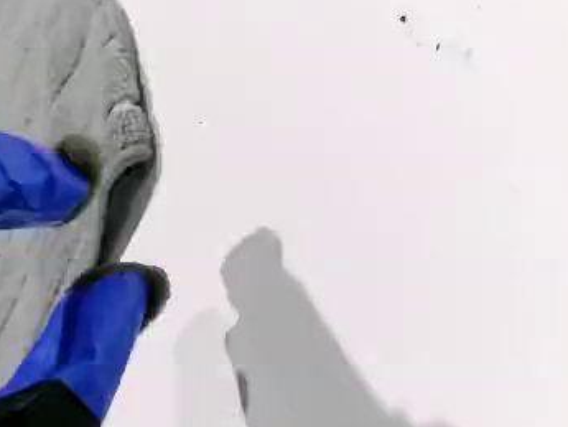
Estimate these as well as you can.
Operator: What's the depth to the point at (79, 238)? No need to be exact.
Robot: 21cm
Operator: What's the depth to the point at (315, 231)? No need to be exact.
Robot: 14cm
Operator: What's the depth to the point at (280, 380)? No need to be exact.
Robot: 14cm
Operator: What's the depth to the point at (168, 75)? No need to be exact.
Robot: 19cm
